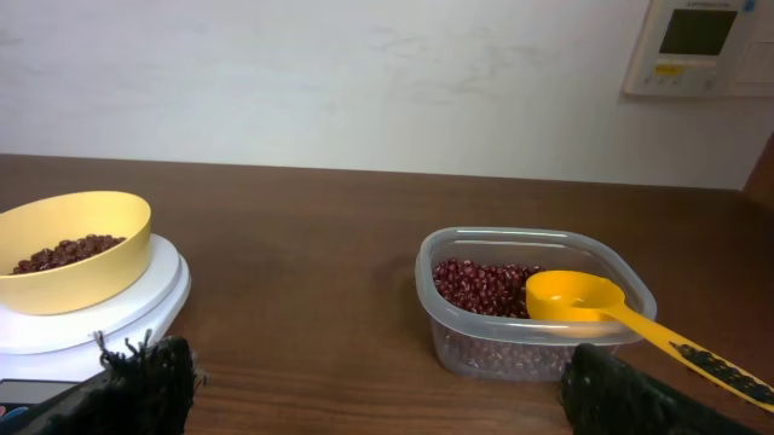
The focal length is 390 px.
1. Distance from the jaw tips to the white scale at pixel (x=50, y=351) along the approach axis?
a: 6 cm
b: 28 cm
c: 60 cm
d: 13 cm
d
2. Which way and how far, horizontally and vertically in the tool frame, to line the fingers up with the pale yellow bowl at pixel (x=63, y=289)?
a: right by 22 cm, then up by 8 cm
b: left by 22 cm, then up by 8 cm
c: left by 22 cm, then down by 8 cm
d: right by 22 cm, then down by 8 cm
c
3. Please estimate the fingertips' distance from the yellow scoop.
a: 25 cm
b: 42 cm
a
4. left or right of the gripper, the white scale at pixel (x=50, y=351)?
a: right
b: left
b
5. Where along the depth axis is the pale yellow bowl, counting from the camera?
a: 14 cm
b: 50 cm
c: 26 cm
c
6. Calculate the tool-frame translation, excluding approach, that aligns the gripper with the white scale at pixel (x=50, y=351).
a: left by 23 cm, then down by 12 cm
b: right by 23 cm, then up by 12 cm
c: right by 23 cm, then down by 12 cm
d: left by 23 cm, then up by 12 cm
a
